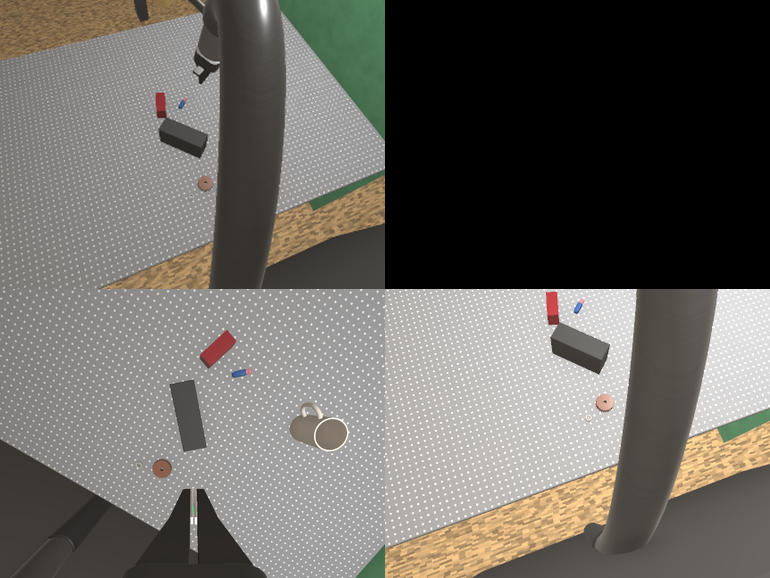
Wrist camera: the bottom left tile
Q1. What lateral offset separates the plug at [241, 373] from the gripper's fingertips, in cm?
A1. Probably 12.1 centimeters right.

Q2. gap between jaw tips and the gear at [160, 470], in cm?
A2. That's about 36.6 centimeters.

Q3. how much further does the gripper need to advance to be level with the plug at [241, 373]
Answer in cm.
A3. About 36.3 centimeters along the axis.

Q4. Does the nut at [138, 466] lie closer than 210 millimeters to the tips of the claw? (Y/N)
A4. N

